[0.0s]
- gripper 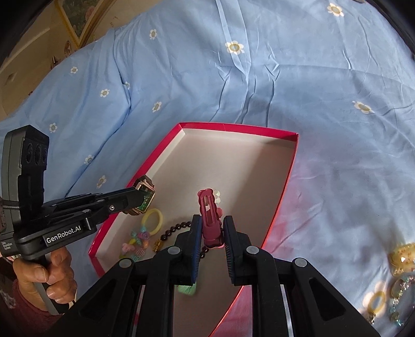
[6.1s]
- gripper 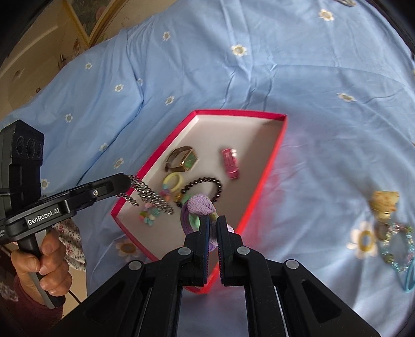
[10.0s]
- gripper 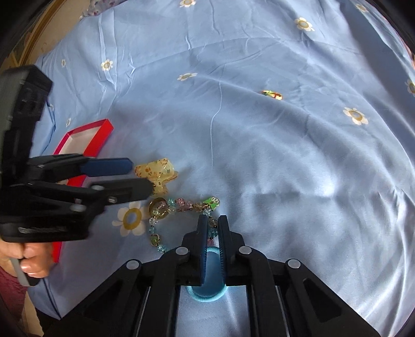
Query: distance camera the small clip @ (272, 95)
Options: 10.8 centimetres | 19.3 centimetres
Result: 19.3 centimetres
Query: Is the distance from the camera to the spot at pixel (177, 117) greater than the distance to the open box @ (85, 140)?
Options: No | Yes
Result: No
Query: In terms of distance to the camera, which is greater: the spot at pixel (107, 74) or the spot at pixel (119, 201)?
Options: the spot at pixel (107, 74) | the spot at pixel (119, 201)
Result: the spot at pixel (107, 74)
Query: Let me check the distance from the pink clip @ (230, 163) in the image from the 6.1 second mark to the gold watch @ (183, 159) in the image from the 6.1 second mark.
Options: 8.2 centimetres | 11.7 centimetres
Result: 8.2 centimetres
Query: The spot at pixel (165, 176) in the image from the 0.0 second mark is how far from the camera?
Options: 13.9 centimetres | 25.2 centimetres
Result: 25.2 centimetres
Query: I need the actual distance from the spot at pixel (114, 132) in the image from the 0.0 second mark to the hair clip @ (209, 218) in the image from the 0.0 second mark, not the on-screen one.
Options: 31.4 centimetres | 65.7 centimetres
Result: 65.7 centimetres
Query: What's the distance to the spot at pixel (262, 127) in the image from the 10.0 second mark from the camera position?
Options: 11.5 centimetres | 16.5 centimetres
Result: 16.5 centimetres
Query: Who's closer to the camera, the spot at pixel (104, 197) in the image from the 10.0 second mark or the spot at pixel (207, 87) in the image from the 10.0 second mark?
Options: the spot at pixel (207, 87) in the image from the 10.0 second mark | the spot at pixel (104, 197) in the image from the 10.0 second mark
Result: the spot at pixel (104, 197) in the image from the 10.0 second mark
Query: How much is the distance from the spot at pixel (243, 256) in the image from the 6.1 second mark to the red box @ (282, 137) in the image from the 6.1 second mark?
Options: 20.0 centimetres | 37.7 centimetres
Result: 20.0 centimetres
